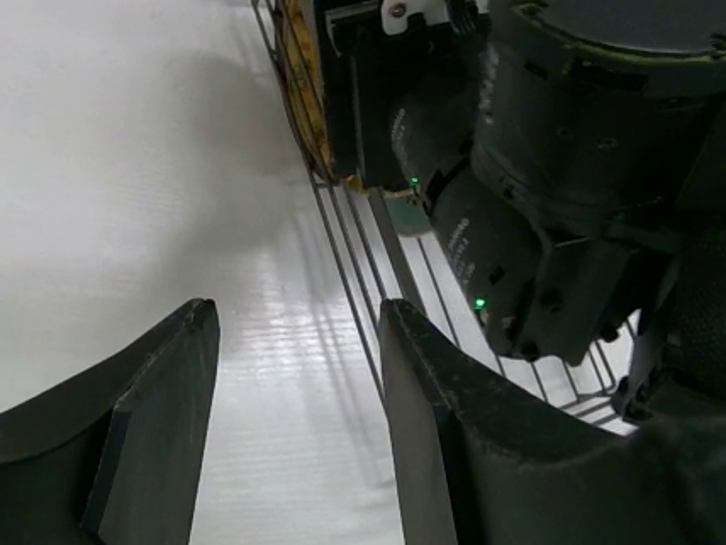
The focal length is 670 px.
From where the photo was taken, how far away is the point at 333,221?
469 mm

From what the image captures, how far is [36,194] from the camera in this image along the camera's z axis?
36.8cm

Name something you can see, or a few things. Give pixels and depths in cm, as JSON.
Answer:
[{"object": "table", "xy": [297, 330], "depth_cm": 42.5}]

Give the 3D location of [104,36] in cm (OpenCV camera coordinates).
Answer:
(-17.4, -15.8, 42.6)

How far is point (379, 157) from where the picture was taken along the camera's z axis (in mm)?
280

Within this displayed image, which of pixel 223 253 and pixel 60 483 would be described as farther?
pixel 223 253

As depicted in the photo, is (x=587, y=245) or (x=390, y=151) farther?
(x=390, y=151)

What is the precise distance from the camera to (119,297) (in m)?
0.374

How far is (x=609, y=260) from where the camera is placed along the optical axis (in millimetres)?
183

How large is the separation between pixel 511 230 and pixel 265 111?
1.055 ft

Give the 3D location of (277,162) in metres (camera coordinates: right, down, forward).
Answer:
(-0.061, -0.078, 0.462)

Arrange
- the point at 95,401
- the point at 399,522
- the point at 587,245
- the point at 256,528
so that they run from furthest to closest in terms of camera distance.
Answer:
the point at 399,522 → the point at 256,528 → the point at 587,245 → the point at 95,401

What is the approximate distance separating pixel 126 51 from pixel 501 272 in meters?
0.342

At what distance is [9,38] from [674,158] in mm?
393

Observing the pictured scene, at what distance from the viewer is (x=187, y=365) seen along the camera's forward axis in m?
0.115

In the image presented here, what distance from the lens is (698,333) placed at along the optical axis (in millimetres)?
173

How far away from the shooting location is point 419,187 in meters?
0.232

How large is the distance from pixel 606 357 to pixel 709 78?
1.452 feet
